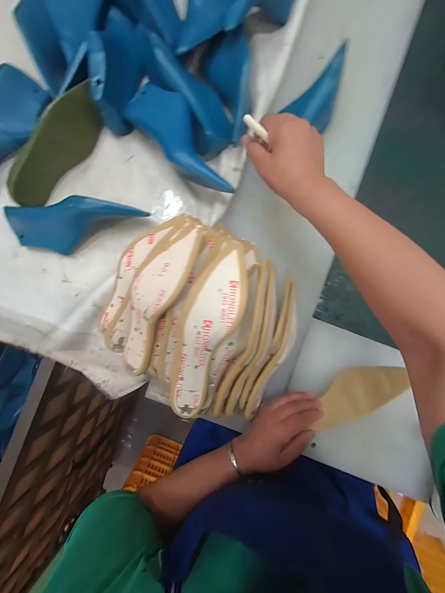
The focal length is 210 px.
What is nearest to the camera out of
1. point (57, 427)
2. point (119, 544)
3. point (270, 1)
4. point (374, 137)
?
point (119, 544)

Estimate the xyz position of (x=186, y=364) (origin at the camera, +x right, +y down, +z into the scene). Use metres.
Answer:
(-0.048, 0.092, 0.285)

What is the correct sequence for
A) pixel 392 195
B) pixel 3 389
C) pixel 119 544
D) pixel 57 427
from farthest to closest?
1. pixel 3 389
2. pixel 57 427
3. pixel 392 195
4. pixel 119 544

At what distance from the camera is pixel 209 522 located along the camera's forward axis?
8.36 inches

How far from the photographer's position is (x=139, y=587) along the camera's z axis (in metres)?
0.167

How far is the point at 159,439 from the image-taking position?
3.877 ft

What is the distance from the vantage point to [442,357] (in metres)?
0.190

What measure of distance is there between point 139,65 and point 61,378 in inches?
26.10

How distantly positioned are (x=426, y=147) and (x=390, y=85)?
147mm

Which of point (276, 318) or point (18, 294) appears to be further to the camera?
point (18, 294)

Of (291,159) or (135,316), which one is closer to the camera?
(291,159)

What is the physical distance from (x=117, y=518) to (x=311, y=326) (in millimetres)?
393

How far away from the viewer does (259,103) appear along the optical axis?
0.391 m

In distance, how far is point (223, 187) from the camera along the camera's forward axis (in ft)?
1.105

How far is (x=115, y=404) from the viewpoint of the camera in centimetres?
89.6

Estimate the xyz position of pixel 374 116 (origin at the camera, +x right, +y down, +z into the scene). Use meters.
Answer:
(0.299, -0.355, 0.416)

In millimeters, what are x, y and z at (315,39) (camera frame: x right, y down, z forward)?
(189, -521, 426)

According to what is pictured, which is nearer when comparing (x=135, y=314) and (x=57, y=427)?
(x=135, y=314)

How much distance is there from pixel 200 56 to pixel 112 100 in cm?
20.2

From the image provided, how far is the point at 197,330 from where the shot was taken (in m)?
0.265

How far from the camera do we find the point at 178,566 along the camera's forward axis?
0.596ft

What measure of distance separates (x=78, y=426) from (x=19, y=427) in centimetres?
25.6

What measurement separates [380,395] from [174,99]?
60.8 cm
